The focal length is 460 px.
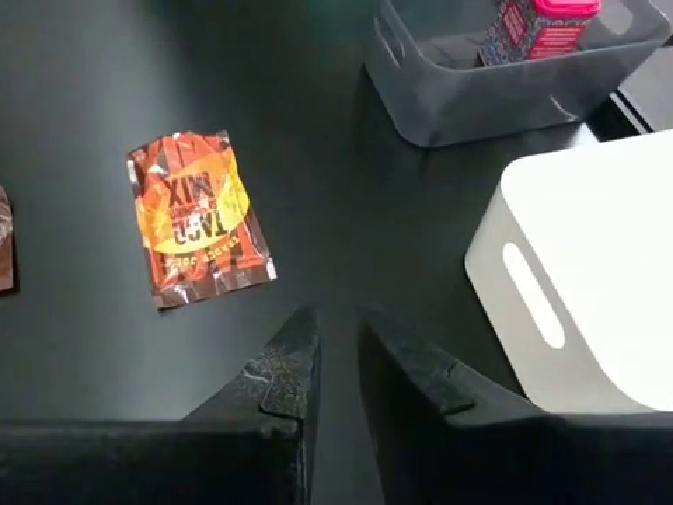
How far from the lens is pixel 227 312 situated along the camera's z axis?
281 millimetres

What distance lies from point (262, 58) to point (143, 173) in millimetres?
163

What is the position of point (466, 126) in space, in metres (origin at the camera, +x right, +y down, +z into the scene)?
(0.097, -0.094, 0.350)

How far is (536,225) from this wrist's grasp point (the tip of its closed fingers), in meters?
0.166

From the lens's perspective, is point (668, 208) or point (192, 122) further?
point (192, 122)

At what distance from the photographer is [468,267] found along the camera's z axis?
30.6 centimetres

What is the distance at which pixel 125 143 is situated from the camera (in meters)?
0.337

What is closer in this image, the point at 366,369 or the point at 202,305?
the point at 366,369

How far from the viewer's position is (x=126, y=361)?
260mm

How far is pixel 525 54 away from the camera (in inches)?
14.27

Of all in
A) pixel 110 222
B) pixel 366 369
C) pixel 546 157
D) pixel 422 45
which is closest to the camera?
pixel 366 369

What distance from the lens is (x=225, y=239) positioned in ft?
0.976

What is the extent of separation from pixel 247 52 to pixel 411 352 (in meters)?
0.388

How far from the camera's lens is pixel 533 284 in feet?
0.786

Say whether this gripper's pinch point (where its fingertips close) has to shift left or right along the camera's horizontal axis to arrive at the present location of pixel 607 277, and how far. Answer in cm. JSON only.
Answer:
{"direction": "right", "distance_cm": 13.2}

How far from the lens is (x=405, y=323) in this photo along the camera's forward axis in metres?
0.292

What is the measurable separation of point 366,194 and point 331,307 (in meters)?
0.095

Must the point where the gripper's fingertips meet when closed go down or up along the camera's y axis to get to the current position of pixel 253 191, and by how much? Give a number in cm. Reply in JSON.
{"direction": "up", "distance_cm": 6.2}

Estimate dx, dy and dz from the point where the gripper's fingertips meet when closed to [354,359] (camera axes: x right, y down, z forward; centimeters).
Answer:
(0.8, 4.6, 16.6)

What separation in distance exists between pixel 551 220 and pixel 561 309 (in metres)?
0.048

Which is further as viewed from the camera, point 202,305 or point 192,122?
point 192,122

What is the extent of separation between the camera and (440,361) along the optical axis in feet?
0.251

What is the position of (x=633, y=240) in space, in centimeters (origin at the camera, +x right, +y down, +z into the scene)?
(15.7, -0.6, 25.2)

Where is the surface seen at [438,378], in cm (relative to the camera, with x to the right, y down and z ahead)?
(1.5, 1.9, 7.1)

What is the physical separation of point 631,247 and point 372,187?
0.165m

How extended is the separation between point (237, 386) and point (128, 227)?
0.887 feet

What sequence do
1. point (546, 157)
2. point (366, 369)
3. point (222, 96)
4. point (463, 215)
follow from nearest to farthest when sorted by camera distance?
point (366, 369)
point (546, 157)
point (463, 215)
point (222, 96)
